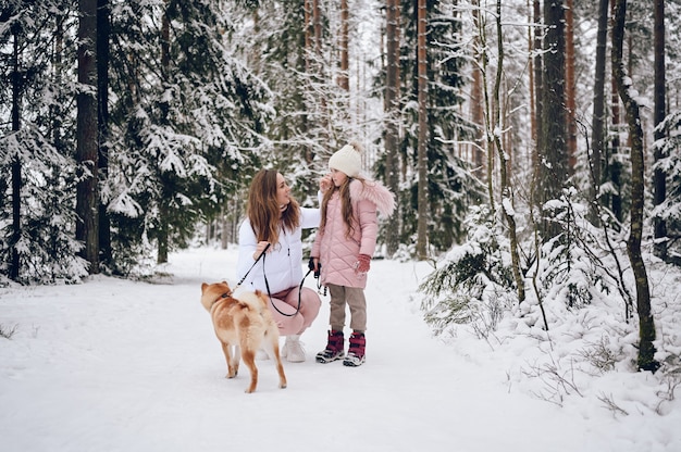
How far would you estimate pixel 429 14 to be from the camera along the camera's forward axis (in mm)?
14438

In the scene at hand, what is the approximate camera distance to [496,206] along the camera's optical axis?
16.7 feet

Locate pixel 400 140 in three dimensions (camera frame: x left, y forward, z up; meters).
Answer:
(-2.14, 15.83, 3.03)

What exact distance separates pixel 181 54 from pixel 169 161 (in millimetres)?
4471

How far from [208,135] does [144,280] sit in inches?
153

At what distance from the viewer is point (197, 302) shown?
845cm

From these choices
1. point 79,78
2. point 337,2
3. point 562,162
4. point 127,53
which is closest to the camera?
point 562,162

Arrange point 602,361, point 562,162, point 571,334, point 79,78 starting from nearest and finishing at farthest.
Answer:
point 602,361 → point 571,334 → point 562,162 → point 79,78

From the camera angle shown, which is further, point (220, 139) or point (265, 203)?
point (220, 139)

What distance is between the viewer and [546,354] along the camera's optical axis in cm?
389

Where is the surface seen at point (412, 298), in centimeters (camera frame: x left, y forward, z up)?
(-128, 791, -128)

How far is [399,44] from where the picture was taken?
15859 mm

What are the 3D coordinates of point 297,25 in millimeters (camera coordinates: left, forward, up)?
(1706, 17734, 7969)

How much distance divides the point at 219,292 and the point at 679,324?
12.6 feet

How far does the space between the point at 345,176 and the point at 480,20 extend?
2.19 metres

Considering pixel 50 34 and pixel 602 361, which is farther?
pixel 50 34

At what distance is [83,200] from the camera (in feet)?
29.9

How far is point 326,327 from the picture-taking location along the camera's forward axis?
6617 millimetres

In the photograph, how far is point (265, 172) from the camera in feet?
14.9

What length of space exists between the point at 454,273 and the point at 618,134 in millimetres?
14891

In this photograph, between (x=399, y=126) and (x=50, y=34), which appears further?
(x=399, y=126)

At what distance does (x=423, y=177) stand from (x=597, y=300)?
9.02 m

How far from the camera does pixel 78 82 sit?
29.4ft
